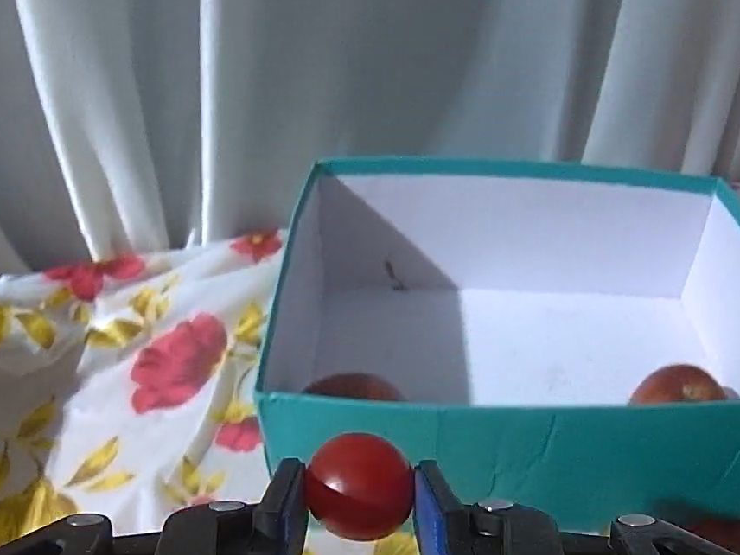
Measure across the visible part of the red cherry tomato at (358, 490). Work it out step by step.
True size ≈ 2.4 cm
Edge pixels: (358, 433), (358, 540)
Size in the image = 540 - 433 = 107 px
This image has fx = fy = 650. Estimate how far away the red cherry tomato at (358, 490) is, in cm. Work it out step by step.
Distance = focal length × true size / size in the image = 650 × 2.4 / 107 = 14.6 cm
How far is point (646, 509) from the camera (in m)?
0.30
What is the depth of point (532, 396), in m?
0.40
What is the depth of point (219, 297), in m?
0.46
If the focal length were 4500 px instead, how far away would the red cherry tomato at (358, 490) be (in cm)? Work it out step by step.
Distance = focal length × true size / size in the image = 4500 × 2.4 / 107 = 100.9 cm
